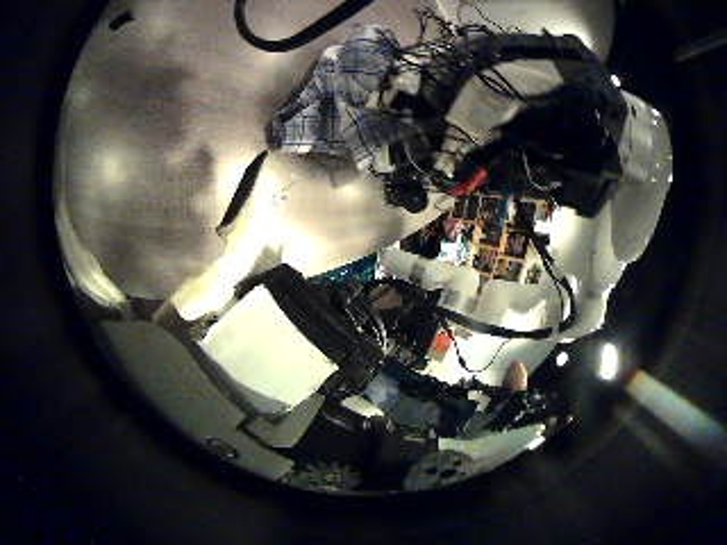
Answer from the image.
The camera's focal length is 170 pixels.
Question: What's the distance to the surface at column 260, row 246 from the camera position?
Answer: 8.0 inches

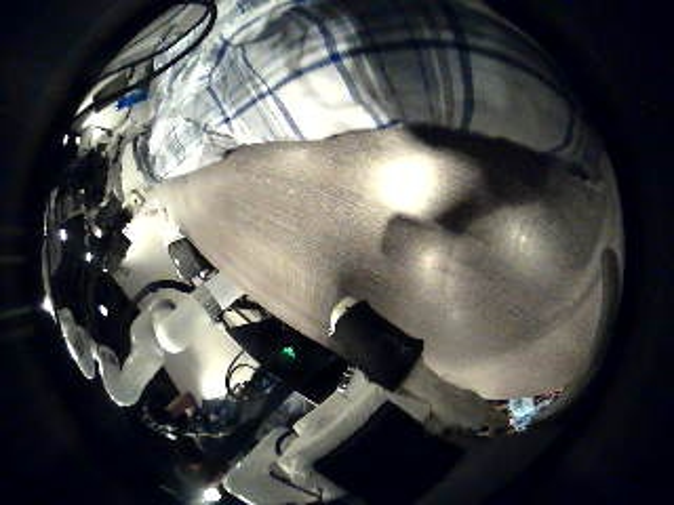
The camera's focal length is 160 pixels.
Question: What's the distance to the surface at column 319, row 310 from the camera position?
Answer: 6.3 inches

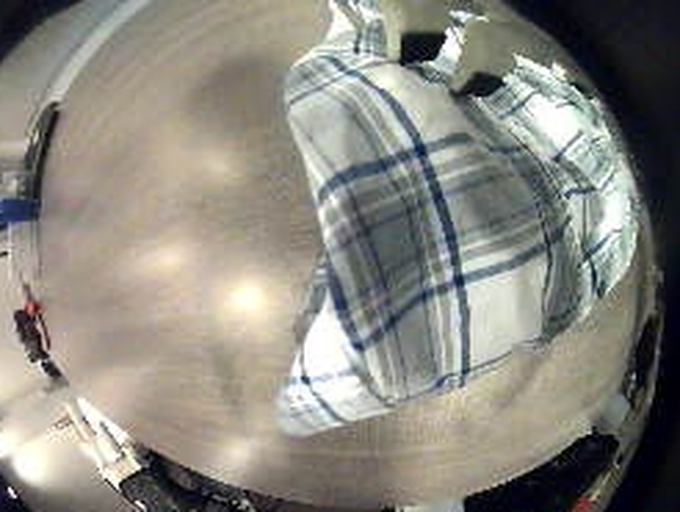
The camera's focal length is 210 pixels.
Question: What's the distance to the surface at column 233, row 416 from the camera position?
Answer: 4.9 inches

